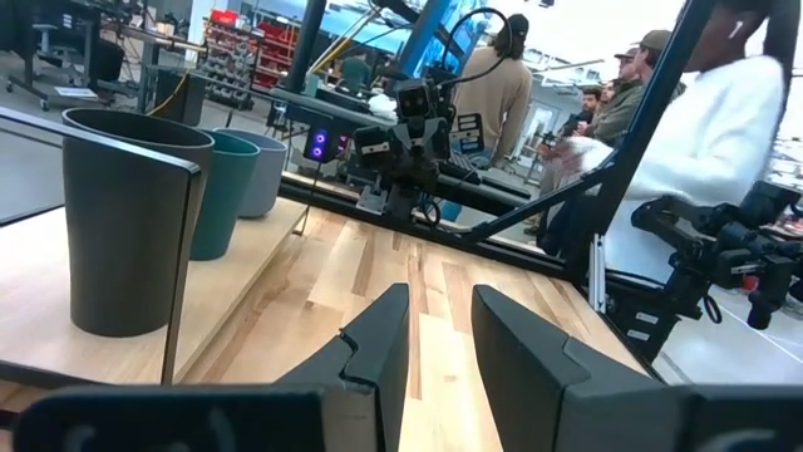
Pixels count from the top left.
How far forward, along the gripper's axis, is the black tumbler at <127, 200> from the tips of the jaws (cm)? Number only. 12.3
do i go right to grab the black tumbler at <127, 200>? no
